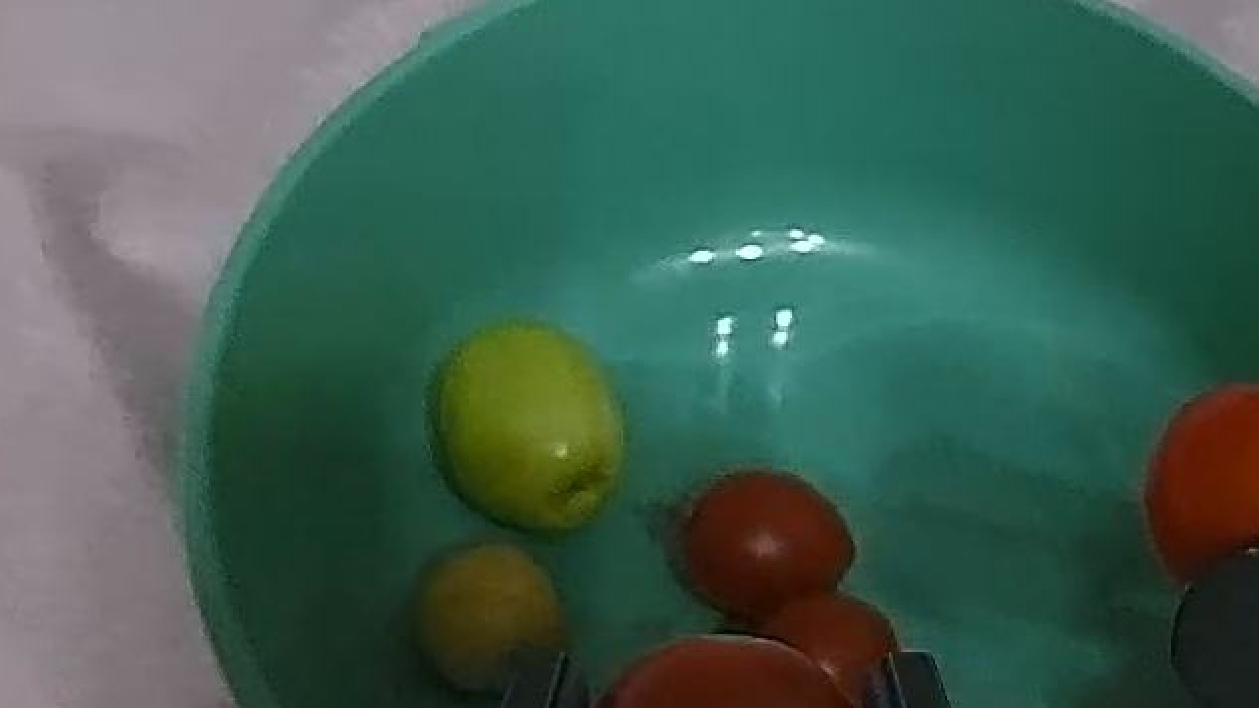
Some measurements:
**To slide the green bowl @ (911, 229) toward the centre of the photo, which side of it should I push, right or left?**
right

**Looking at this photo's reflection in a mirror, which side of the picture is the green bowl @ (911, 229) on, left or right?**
left

